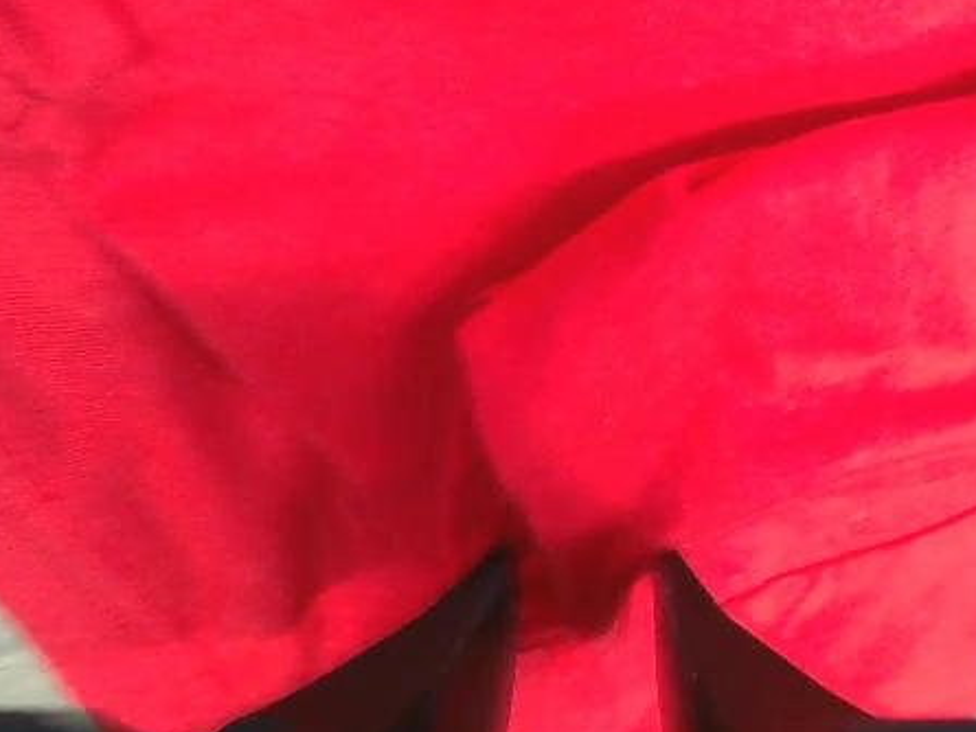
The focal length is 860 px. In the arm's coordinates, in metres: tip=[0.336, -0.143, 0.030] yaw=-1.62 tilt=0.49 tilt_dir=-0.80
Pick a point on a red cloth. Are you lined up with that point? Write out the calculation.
Red cloth: at (854, 264)
Going straight down, the gripper lands at: (580, 563)
Gap right in the picture ≈ 0.043 m
Gap up in the picture ≈ 0.050 m
Picture right, in the arm's axes = (cos(yaw), sin(yaw)) = (cos(-1.62), sin(-1.62)) = (-0.049, -0.999)
Picture up, in the arm's axes = (-sin(yaw), cos(yaw)) = (0.999, -0.049)
Move = gap right × picture right + gap up × picture up = 0.043 × (-0.049, -0.999) + 0.050 × (0.999, -0.049) = (0.048, -0.045) m
Goal = tip + move = (0.336, -0.143) + (0.048, -0.045) = (0.384, -0.188) m
Length of the move = √(0.048² + (-0.045)²) = 0.066 m
Lined up (within 0.02 m)? 0.066 ≥ 0.02, so no
